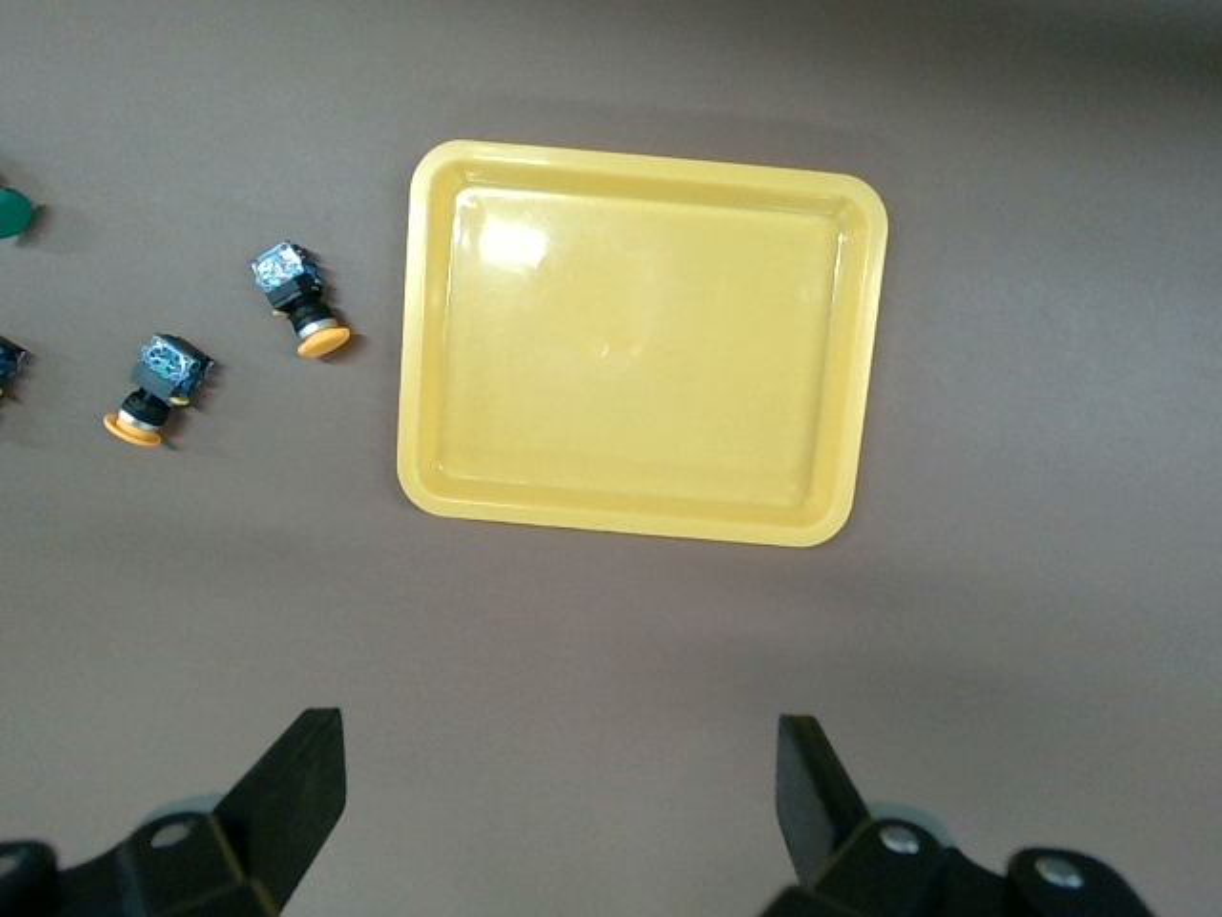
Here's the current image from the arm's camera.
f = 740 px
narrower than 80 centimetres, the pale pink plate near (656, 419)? I'd need a view that shows the pale pink plate, and this one doesn't.
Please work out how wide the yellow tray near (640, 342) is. I'd estimate 33.6 centimetres.
